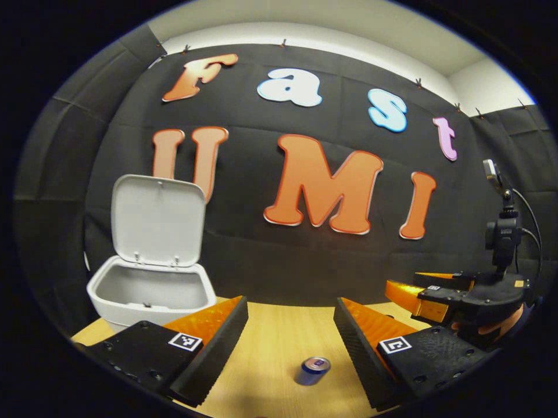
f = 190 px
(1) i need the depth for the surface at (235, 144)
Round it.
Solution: I'd estimate 55cm.
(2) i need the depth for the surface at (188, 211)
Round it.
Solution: I'd estimate 36cm.
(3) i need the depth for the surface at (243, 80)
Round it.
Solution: I'd estimate 55cm.
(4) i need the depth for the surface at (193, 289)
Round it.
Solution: I'd estimate 36cm.
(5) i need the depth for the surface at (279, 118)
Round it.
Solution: I'd estimate 56cm.
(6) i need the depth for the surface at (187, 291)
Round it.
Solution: I'd estimate 36cm.
